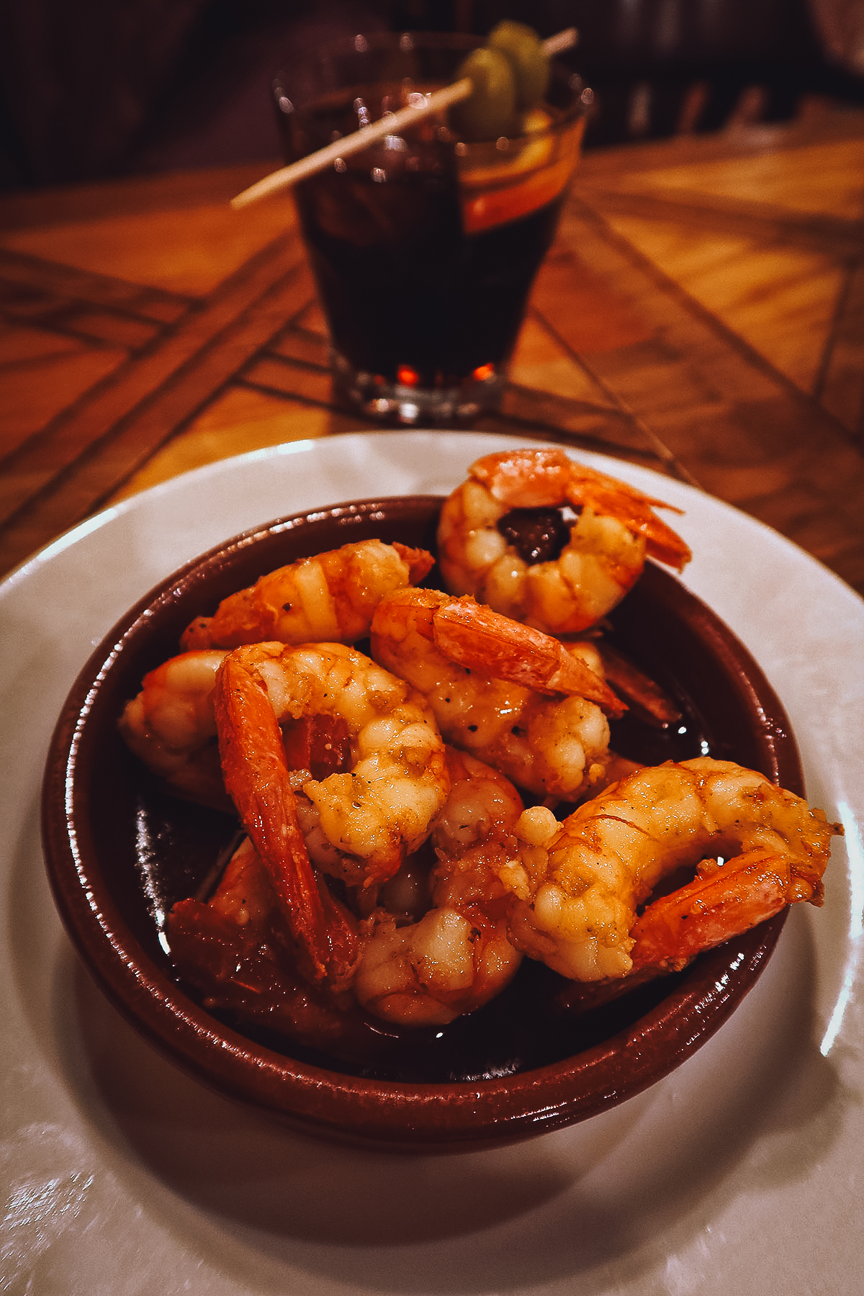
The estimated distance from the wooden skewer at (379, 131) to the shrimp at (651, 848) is 0.184 meters.
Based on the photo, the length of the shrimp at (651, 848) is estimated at 0.054 meters.
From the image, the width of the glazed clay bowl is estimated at 0.126 meters.
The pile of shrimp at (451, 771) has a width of 0.113 meters.
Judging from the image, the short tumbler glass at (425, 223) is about 0.104 meters long.
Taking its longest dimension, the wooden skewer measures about 0.094 meters.
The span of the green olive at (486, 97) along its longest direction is 0.024 meters.
